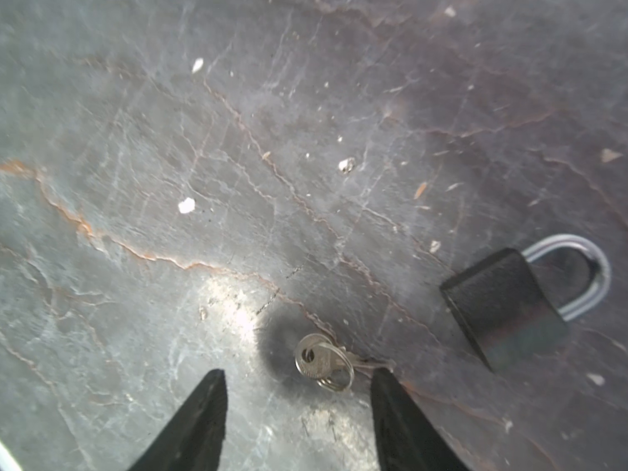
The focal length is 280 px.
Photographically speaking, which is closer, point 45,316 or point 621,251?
point 621,251

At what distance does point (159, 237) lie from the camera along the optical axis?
12.6 centimetres

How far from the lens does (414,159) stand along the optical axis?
0.374ft

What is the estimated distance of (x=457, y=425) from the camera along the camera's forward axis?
114mm

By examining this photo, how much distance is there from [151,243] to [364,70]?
0.118 meters

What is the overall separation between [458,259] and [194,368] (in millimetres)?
120

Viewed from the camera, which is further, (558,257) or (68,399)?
(68,399)

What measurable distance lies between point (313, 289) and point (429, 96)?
0.285 feet

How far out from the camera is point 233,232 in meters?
0.122

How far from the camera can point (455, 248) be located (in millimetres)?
113

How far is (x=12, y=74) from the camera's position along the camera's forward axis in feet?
0.438

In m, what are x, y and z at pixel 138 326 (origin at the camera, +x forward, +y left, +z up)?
(0.127, 0.082, -0.040)

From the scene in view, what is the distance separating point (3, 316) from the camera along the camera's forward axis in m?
0.135

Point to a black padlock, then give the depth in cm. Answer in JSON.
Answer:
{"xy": [503, 306], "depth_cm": 10.0}

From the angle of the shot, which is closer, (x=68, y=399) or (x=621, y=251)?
(x=621, y=251)

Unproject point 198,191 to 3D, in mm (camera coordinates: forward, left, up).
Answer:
(124, 53, 19)

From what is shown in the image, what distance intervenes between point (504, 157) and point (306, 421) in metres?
0.127

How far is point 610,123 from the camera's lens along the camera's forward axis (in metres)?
0.107
